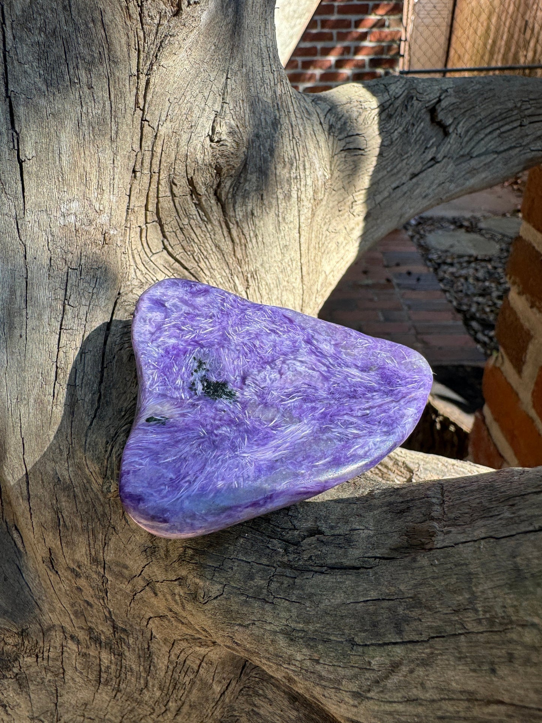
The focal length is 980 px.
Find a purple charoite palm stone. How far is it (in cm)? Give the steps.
Pixel: (254, 407)
Edge pixels: (132, 429), (431, 376)
Span in the image = sqrt((431 - 132)^2 + (429 - 376)^2) = 304 px
True span: about 6.5 cm
Distance = focal length * true span / span in the image = 980 * 6.5 / 304 = 21.0 cm
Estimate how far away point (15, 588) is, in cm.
22.3
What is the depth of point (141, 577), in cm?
21.6
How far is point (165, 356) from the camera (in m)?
0.212
